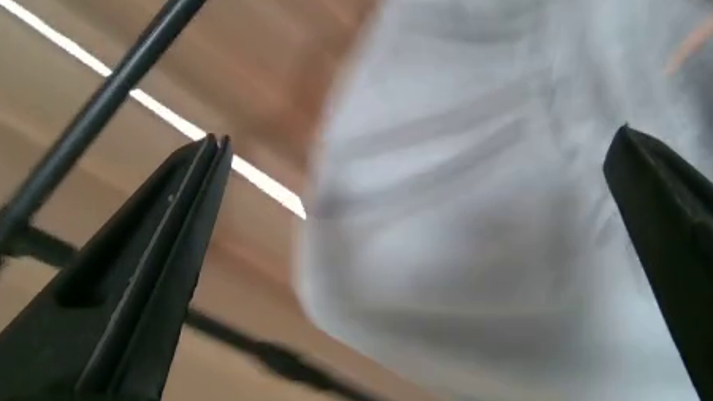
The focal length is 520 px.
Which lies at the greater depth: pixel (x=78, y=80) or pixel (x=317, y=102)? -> Pixel (x=317, y=102)
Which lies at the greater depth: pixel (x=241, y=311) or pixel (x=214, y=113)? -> Pixel (x=241, y=311)
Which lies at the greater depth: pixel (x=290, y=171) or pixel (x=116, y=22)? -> Pixel (x=290, y=171)
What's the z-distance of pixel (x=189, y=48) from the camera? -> Around 65.9 cm
